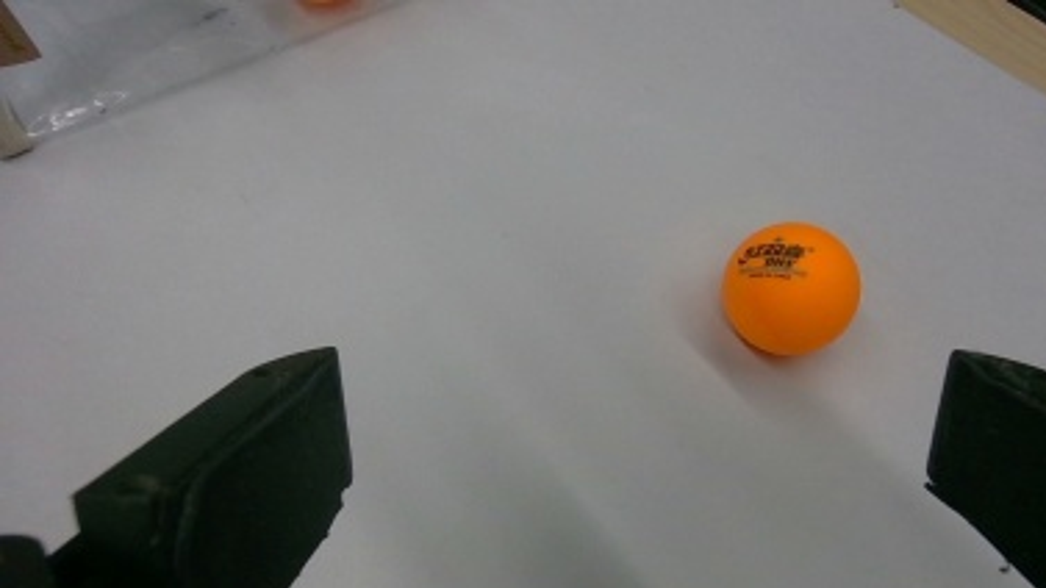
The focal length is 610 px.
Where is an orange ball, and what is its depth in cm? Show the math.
Location: (789, 292)
Endpoints: (719, 289), (861, 289)
Span in the image = 861 - 719 = 142 px
Actual span ≈ 3.9 cm
Distance = focal length · actual span / span in the image = 610 · 3.9 / 142 = 16.8 cm
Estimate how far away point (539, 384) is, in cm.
18.1
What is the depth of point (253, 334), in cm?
18.1
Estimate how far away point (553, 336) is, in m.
0.189
